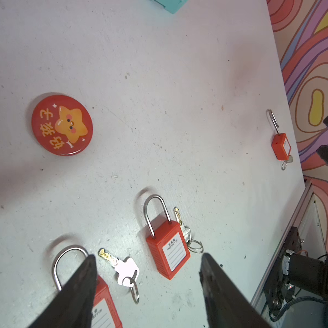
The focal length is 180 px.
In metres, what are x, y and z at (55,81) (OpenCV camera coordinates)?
(-0.096, -0.068, 0.153)

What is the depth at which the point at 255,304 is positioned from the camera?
361 mm

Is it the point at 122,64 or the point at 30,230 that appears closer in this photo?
the point at 30,230

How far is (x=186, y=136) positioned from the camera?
260 millimetres

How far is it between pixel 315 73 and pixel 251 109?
284mm

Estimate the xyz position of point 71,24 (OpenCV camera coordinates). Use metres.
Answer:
(-0.087, -0.123, 0.164)

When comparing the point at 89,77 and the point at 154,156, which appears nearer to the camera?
the point at 89,77

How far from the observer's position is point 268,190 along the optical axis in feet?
1.387

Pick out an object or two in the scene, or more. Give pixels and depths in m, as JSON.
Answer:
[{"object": "red star badge", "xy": [62, 124], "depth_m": 0.149}, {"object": "padlock", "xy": [168, 250], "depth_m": 0.204}]

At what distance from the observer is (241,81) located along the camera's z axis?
37.0 cm

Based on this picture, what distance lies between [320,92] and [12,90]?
678mm

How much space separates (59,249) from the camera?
0.151 metres

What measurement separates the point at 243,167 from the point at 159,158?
0.203 metres

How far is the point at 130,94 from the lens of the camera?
20.3 cm

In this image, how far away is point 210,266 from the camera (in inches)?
3.27

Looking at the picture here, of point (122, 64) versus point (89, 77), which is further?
point (122, 64)

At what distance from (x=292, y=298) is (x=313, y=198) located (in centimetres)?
32.9

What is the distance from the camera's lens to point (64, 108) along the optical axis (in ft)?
0.495
